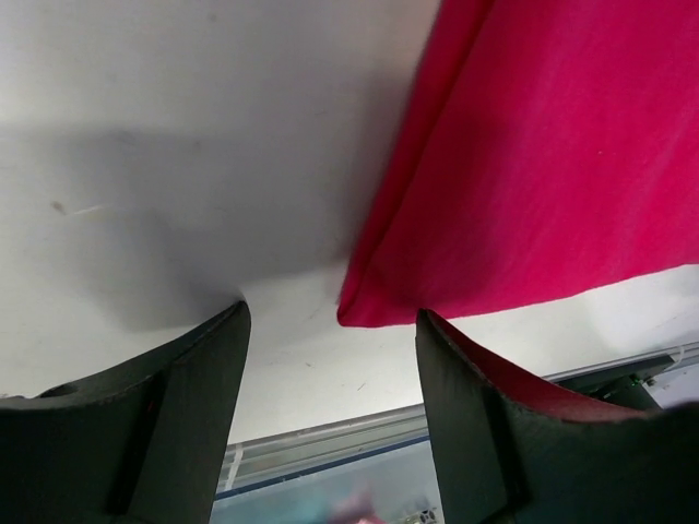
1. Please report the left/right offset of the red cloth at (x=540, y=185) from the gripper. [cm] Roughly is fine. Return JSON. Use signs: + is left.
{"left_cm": -7}
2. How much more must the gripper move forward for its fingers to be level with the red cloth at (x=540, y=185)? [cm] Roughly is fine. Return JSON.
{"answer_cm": 3}
